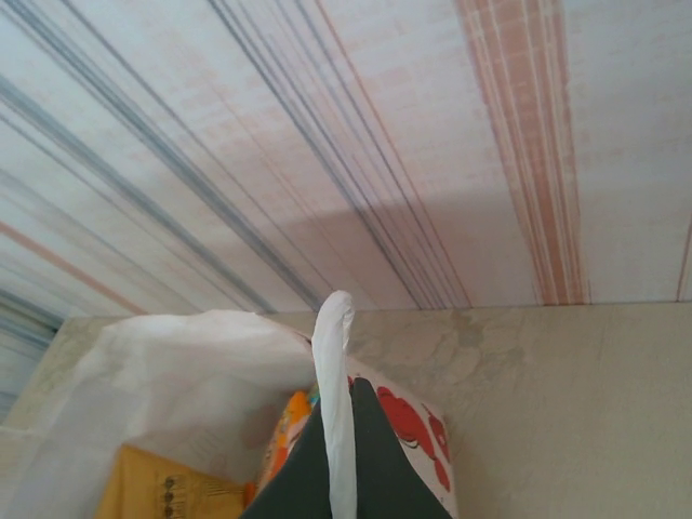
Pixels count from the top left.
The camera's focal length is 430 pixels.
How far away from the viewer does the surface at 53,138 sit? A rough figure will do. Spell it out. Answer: thirty-six centimetres
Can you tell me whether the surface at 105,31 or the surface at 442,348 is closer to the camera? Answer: the surface at 105,31
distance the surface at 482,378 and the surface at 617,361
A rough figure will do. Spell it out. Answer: eleven centimetres
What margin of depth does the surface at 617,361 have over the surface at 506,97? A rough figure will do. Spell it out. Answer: eleven centimetres
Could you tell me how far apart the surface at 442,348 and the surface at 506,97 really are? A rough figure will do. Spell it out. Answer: twenty-seven centimetres
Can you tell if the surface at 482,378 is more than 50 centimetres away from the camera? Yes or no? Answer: no
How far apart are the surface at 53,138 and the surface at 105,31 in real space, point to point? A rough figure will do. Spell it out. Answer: fifteen centimetres
